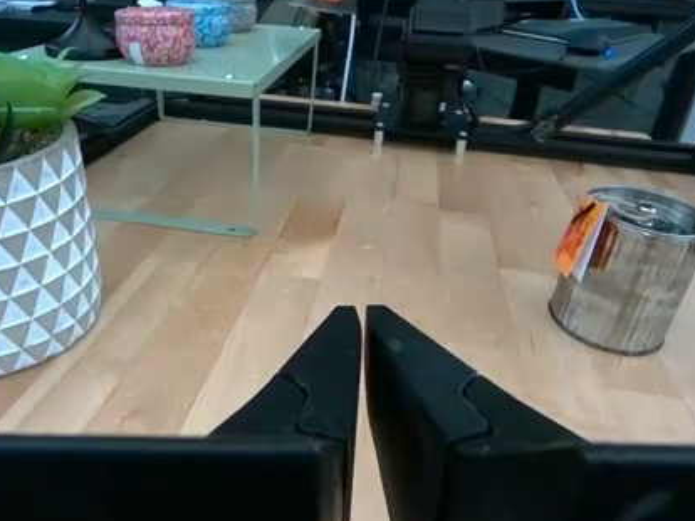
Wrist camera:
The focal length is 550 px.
Input: To push the pink speckled round candle near column 155, row 29 off the nearer of the photo's left and right edges, which side of it do I poke, right or left?
Output: right
Input: Is the strip of image to the left of the blue patterned round candle near column 210, row 10 wider than the strip to its right?
Output: no
